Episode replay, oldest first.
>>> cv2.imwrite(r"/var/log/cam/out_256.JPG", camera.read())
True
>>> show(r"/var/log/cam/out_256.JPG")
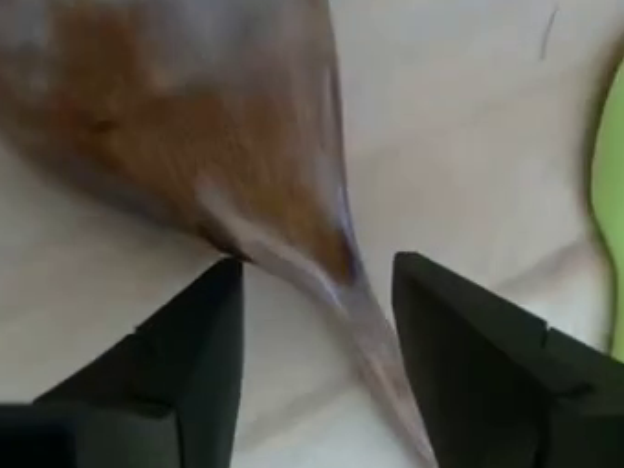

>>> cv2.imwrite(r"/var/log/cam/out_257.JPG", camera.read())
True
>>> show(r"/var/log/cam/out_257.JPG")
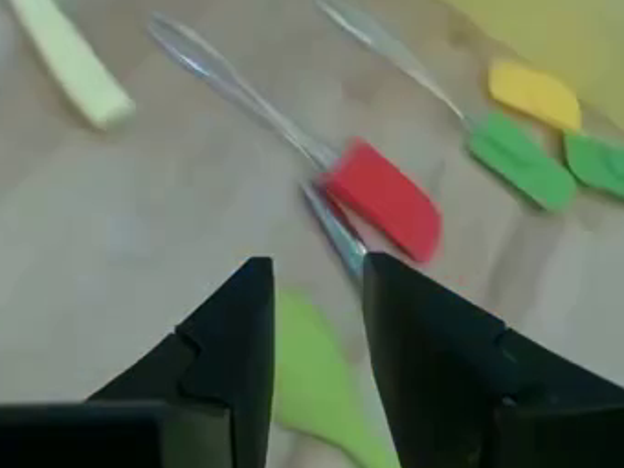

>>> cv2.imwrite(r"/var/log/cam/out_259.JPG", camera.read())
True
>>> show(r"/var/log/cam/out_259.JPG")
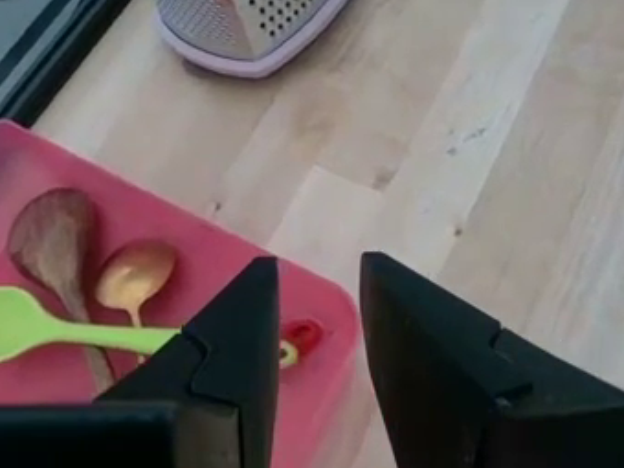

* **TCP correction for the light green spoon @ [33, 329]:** Left: 5.4in / down: 5.7in.
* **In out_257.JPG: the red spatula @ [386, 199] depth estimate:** 10.8in.
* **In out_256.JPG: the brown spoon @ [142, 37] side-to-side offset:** Left: 1.1in.
